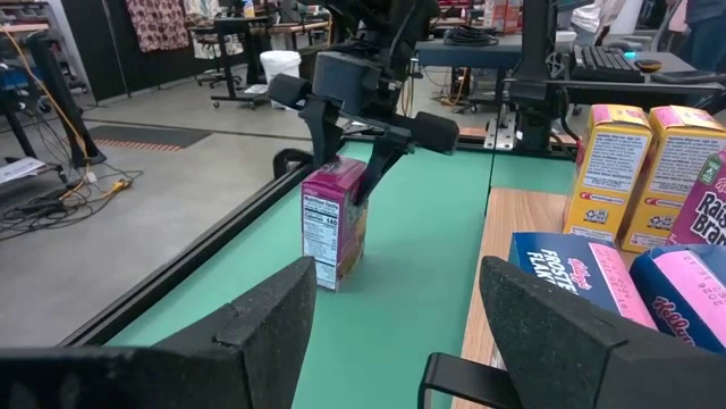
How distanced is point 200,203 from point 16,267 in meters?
0.80

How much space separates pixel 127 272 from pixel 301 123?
1.85m

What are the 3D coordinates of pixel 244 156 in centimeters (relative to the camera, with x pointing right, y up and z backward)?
(-84.5, 35.8, -254.9)

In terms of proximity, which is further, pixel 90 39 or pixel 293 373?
pixel 90 39

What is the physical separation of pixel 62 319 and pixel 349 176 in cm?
154.5

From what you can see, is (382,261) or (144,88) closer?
(382,261)

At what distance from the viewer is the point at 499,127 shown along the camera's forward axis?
2.391 feet

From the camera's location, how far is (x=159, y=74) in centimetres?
399.0

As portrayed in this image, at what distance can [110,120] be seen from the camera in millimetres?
3338

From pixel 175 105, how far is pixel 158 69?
0.62 metres

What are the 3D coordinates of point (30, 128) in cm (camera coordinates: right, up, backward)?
(-234.9, 55.0, -254.1)

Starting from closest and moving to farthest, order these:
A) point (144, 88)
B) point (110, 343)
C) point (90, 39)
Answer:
point (110, 343) → point (90, 39) → point (144, 88)

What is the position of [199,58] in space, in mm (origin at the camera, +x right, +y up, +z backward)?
(-1909, 1703, -4168)

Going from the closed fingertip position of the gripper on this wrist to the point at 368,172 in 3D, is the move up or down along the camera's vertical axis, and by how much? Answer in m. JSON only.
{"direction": "up", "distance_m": 0.053}

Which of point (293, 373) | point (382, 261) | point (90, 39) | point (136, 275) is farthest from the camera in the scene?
point (90, 39)

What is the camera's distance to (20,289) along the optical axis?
148.8 centimetres

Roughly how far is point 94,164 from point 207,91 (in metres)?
1.85

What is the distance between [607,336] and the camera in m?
0.06

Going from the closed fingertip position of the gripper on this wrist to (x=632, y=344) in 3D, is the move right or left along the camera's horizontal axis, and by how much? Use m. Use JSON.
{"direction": "right", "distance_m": 0.032}

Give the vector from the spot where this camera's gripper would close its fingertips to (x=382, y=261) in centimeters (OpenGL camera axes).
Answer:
(0.9, -4.3, -31.4)

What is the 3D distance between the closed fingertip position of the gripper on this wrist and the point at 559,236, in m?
0.10

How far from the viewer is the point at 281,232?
48.2 centimetres

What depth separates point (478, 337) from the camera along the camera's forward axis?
0.29 metres

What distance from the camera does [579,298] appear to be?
7.6 centimetres

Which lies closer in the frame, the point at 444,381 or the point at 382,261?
the point at 444,381

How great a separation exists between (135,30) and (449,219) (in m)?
4.34

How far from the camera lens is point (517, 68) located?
58.4cm
